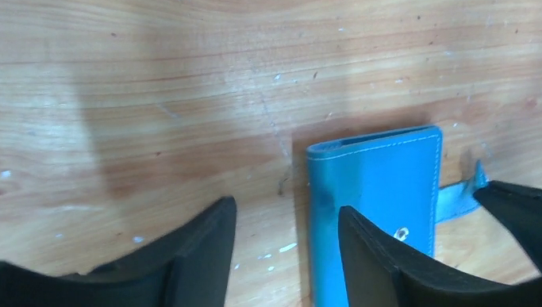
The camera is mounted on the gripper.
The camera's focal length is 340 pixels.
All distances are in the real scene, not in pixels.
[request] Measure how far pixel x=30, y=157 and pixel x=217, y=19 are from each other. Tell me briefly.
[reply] Around 8 centimeters.
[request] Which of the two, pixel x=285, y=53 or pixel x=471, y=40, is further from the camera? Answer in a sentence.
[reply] It would be pixel x=471, y=40.
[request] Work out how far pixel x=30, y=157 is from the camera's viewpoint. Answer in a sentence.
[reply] The camera is 12 centimeters from pixel x=30, y=157.
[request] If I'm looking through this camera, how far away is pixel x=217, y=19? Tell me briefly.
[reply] Maybe 13 centimeters.
